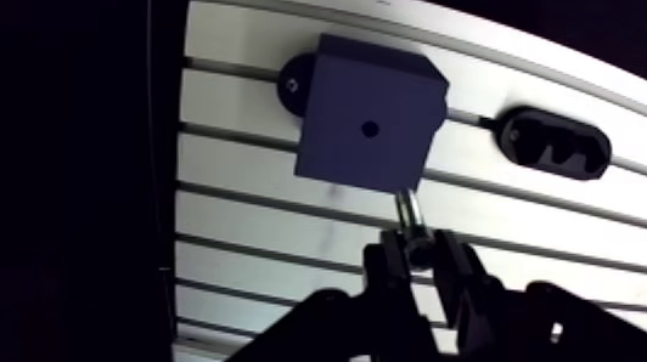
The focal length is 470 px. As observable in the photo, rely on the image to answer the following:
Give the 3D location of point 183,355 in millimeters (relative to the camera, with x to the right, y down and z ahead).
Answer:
(-144, 176, 436)

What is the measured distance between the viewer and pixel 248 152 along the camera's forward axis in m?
0.35

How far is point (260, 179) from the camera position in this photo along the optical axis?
0.36 m

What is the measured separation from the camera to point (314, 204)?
1.196 ft

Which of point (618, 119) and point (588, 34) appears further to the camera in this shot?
point (618, 119)

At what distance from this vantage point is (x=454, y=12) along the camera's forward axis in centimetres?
29.4

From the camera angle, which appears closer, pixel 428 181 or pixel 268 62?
pixel 268 62

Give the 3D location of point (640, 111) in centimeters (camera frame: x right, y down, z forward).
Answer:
(26.3, -6.2, 32.1)

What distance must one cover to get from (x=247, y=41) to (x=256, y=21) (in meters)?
0.02

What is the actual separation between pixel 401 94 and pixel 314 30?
0.299 feet

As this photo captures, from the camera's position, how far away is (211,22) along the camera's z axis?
0.30m

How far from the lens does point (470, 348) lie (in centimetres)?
12.4

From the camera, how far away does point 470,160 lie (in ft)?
1.13

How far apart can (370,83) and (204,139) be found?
0.488 ft

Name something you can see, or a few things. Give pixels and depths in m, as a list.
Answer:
- blue block [369, 113]: 0.257 m

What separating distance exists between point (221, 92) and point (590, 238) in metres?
0.34

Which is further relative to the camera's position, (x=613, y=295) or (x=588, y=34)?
(x=613, y=295)

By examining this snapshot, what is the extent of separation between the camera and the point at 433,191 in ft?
1.17
